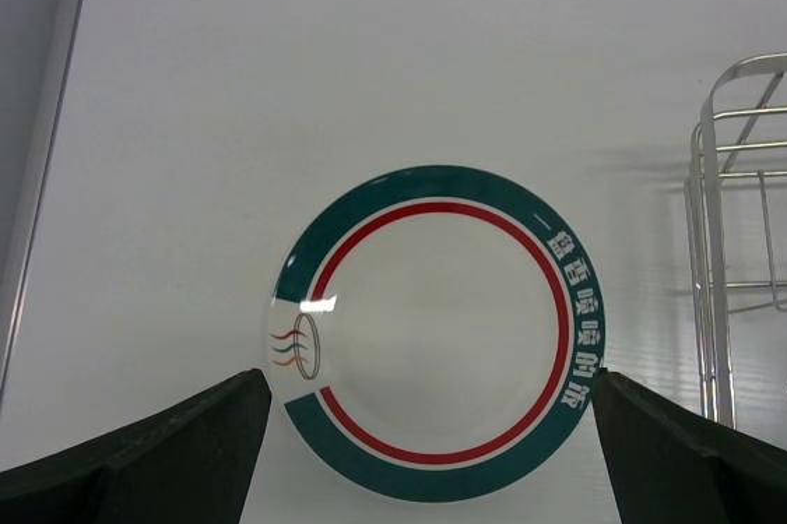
I need the width of the glossy round ringed plate at column 436, row 338. Report lengths in cm. No need to be exact. Just the number. 20
What's the depth of the glossy round ringed plate at column 436, row 338 in this frame (cm)? No need to be exact. Just the number. 33
